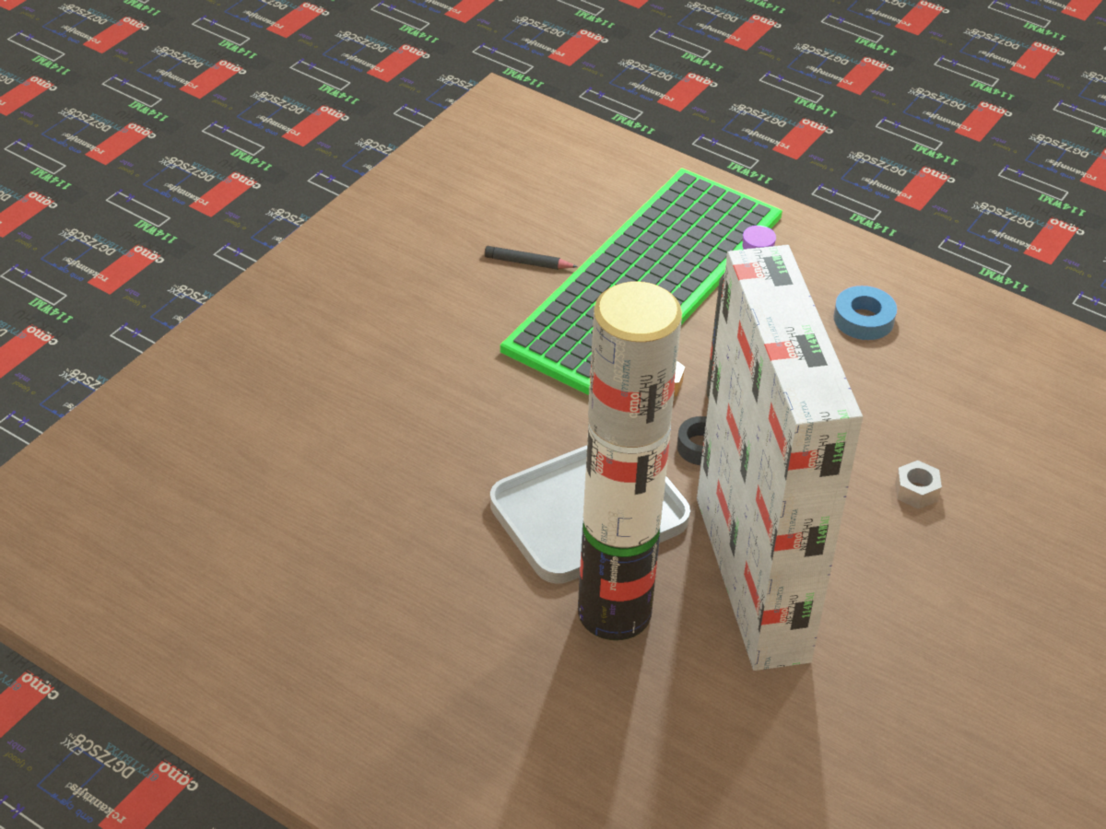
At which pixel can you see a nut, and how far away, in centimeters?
(915, 492), 171.8 centimeters

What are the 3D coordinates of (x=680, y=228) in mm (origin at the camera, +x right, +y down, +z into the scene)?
(138, -201, 1986)

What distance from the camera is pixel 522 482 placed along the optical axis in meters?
1.735

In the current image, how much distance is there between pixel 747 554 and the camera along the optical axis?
1.562m

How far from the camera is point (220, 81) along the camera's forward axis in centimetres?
344.8

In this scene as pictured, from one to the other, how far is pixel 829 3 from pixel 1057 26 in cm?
45.5

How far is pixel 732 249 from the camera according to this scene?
196.4cm

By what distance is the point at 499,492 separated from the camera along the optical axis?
5.658 ft

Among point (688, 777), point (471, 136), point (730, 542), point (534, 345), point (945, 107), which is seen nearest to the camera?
point (688, 777)

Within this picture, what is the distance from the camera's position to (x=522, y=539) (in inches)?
65.78

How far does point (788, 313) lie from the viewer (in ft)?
4.790

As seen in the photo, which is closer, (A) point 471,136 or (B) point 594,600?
(B) point 594,600

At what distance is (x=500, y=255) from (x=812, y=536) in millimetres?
615

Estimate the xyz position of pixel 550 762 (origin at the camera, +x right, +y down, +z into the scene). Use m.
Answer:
(-0.002, 0.289, 1.520)

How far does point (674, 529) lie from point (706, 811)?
29.5 centimetres

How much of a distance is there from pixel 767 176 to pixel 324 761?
1.996 m

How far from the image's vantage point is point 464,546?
5.520ft

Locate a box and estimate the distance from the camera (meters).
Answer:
(775,455), 1.439 meters

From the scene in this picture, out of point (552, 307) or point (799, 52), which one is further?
point (799, 52)
